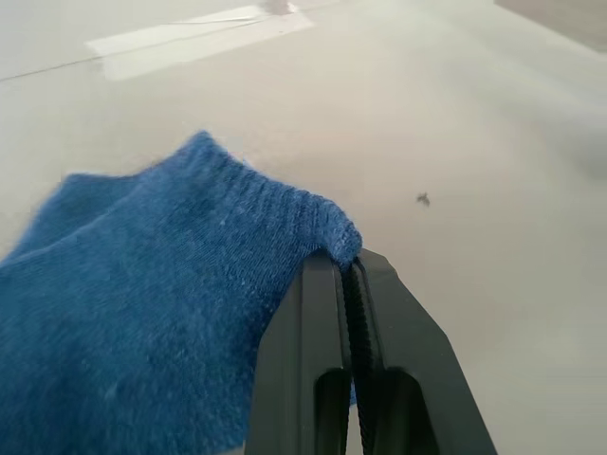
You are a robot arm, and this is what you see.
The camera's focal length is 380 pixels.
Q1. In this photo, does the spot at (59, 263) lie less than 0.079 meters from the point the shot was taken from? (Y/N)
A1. N

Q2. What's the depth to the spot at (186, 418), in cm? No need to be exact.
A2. about 9 centimeters

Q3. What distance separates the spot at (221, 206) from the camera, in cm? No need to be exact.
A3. about 12 centimeters

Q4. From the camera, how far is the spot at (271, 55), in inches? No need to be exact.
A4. about 11 inches

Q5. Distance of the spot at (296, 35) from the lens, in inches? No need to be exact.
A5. about 12 inches

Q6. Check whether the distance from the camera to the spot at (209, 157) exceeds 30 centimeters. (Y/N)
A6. N

